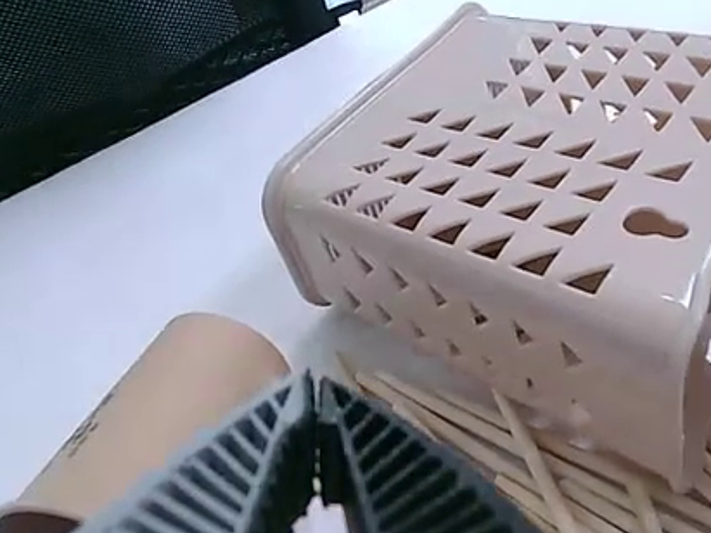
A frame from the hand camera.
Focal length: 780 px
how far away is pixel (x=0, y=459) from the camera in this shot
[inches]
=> 12.8 inches or so.
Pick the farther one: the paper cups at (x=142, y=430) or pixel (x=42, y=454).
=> Pixel (x=42, y=454) is further.
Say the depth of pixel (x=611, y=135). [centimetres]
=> Somewhere near 23.0 centimetres.
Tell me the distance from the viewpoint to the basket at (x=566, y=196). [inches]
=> About 8.6 inches.
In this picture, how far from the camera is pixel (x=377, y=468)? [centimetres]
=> It's 10.8 centimetres away.
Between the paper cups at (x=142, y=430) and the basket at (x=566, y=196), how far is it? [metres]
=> My estimate is 0.139 metres.
